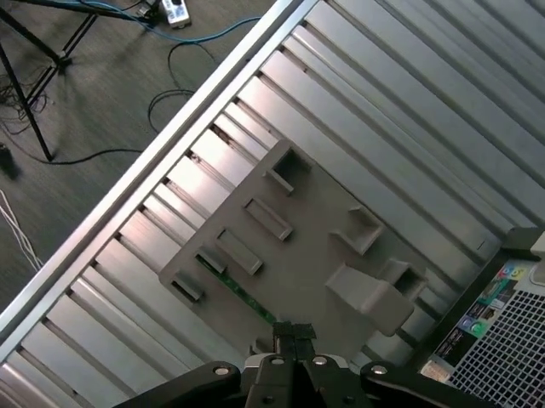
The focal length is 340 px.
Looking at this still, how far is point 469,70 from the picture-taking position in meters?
0.385

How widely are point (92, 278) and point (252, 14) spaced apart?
46.12 inches

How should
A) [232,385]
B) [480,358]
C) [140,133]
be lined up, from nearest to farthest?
[232,385], [480,358], [140,133]

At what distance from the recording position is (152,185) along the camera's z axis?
370 millimetres

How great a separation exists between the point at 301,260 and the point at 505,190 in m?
0.249

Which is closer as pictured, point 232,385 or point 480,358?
point 232,385

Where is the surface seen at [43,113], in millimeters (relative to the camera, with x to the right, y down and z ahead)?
(-808, -339, 1182)

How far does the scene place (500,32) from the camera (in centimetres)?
38.7

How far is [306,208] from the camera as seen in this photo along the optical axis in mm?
367

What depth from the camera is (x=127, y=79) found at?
1.190m

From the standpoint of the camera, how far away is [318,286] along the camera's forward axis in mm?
364

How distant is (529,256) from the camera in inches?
13.04

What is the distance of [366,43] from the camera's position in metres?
0.383

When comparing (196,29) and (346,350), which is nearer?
(346,350)

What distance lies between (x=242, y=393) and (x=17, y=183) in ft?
4.569

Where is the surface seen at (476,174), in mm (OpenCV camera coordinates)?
(235, -39, 382)

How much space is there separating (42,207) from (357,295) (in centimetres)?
126.4

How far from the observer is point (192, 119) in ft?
1.235

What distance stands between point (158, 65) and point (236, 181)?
102.1 cm

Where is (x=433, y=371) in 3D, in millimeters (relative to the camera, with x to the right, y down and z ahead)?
(163, 164, 335)

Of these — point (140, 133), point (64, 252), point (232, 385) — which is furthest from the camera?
point (140, 133)

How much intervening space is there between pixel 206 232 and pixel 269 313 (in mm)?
109

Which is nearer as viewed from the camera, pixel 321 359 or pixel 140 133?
pixel 321 359
